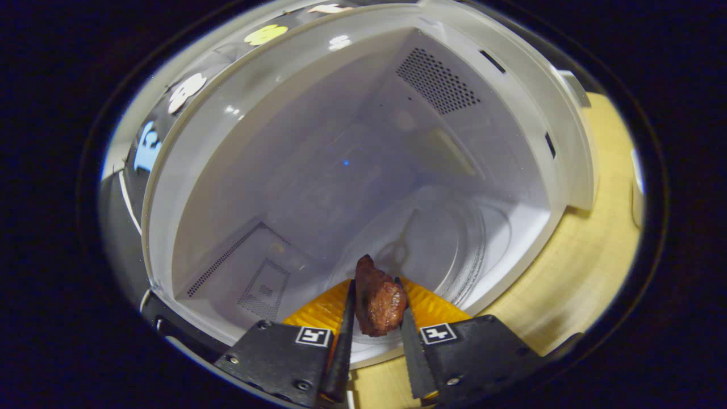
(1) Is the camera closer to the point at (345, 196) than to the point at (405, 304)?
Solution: No.
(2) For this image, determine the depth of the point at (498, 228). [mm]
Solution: About 143 mm.
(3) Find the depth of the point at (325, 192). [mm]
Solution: About 331 mm.
